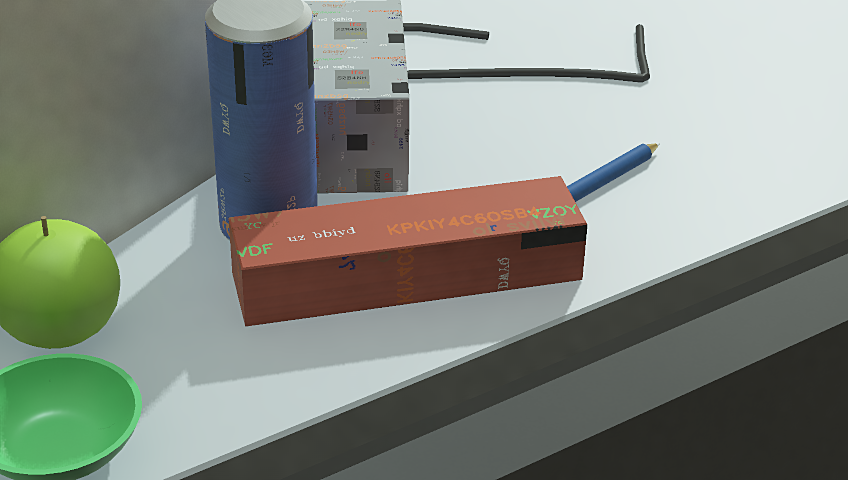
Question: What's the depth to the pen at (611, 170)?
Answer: Approximately 92.6 cm.

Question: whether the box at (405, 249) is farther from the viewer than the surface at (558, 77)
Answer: No.

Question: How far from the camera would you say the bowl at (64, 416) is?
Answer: Approximately 76.3 cm.

